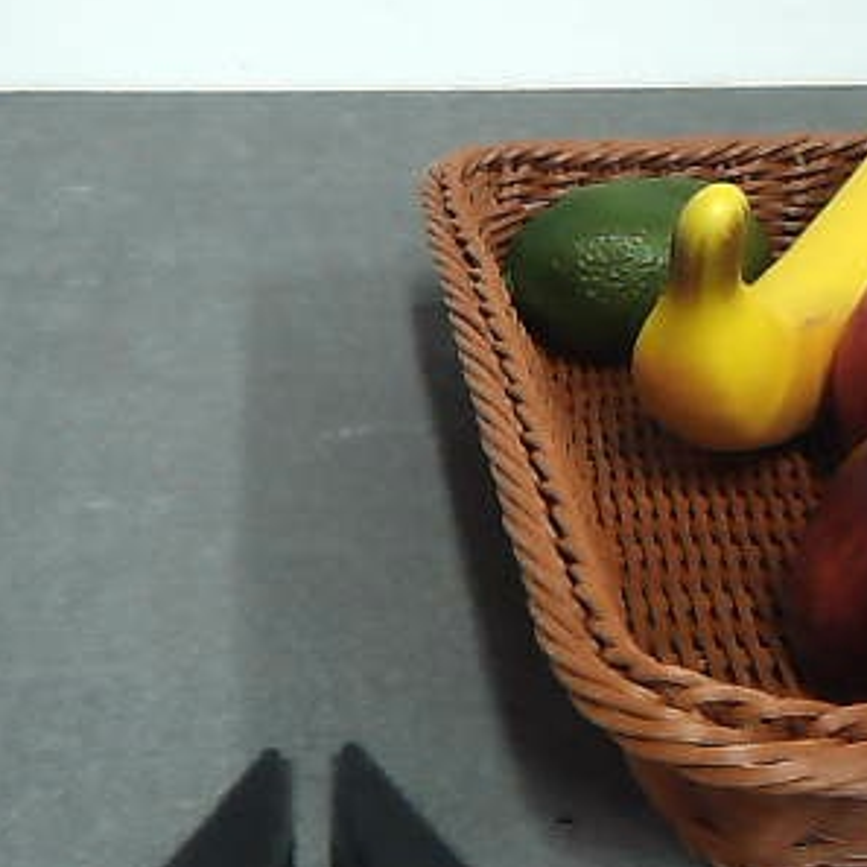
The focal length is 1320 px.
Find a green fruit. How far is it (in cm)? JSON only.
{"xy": [588, 264], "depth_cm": 40.0}
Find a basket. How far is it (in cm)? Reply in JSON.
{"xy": [652, 541], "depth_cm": 34.3}
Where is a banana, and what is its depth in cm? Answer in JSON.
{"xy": [731, 363], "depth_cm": 32.5}
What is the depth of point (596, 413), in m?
0.399
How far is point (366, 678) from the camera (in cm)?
31.5
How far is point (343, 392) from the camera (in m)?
0.433
